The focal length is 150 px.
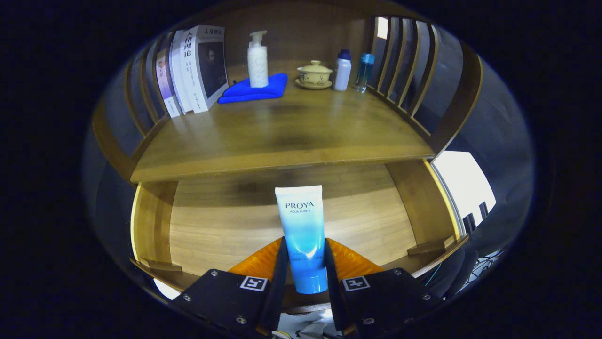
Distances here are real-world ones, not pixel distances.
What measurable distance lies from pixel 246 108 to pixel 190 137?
0.115 meters

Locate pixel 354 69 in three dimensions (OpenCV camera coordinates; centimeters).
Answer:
(14.1, -34.1, 31.6)

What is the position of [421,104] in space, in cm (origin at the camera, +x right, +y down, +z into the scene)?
(23.2, -16.4, 20.8)

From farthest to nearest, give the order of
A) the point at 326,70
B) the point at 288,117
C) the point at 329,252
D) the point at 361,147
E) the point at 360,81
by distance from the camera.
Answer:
1. the point at 360,81
2. the point at 326,70
3. the point at 288,117
4. the point at 361,147
5. the point at 329,252

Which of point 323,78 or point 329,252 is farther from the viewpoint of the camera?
point 323,78

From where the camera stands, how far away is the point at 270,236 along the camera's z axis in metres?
0.218

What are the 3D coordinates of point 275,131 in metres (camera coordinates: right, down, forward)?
(-0.041, -0.071, 0.202)

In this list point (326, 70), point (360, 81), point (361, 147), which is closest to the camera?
point (361, 147)

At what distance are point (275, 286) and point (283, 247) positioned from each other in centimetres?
5.9

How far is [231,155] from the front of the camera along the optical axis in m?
0.172

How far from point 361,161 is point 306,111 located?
5.35 inches

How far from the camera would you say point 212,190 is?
0.255m

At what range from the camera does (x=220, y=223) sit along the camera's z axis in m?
0.223

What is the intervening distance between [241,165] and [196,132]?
13.4 centimetres

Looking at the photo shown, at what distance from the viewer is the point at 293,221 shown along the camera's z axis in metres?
0.122

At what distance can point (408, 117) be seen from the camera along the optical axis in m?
0.240

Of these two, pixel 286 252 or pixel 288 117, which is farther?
pixel 288 117

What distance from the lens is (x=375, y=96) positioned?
32.0 centimetres

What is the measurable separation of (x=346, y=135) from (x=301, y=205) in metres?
0.137

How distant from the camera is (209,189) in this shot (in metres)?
0.256

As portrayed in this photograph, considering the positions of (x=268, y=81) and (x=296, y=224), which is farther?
(x=268, y=81)

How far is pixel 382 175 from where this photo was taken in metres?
0.294

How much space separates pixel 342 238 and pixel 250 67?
41.5cm
